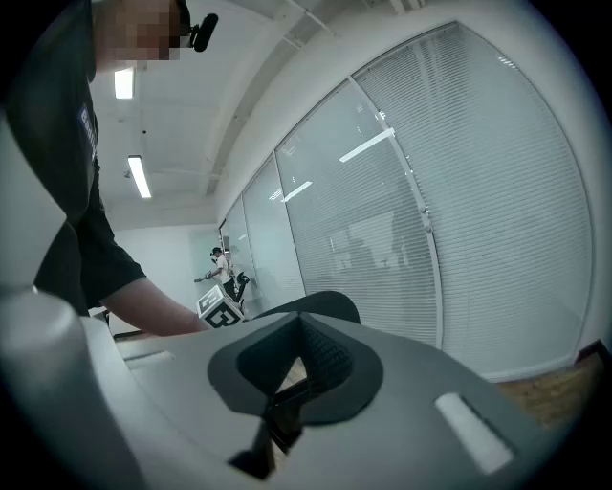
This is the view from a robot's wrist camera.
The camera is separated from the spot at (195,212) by 11.1 ft.
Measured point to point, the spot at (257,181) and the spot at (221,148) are 4.7 ft apart.
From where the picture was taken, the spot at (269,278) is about 6.9 ft away.
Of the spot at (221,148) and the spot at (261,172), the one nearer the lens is the spot at (261,172).
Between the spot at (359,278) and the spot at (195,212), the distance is 14.0 ft.
